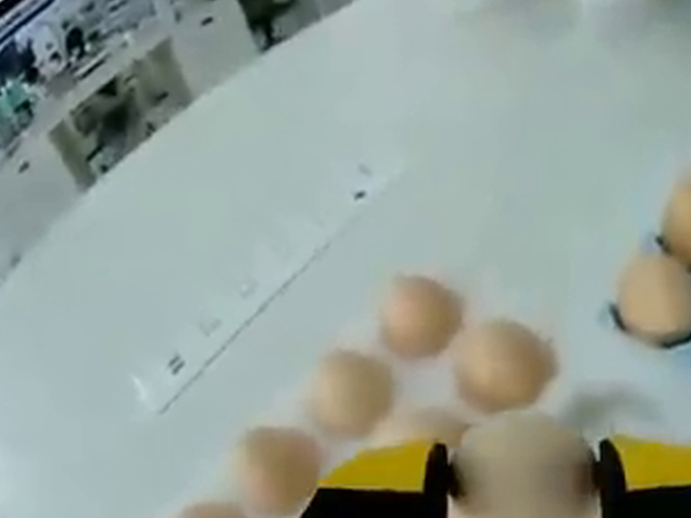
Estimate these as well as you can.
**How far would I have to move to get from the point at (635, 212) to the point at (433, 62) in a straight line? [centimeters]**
35.4 centimeters.

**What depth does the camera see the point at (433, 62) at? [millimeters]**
537 millimeters.

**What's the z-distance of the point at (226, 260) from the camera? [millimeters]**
426 millimeters.

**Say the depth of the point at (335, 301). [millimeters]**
329 millimeters.

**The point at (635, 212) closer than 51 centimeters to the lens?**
Yes.

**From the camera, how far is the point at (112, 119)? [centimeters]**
356.8 centimeters.

